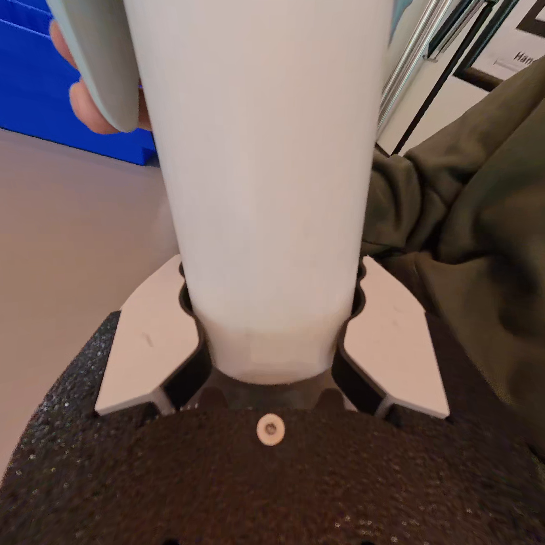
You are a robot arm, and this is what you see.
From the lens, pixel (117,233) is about 21 cm away.
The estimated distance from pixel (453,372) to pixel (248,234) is 7 cm.
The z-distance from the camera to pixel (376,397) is 6 cm.
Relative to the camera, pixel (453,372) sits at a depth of 6 cm.
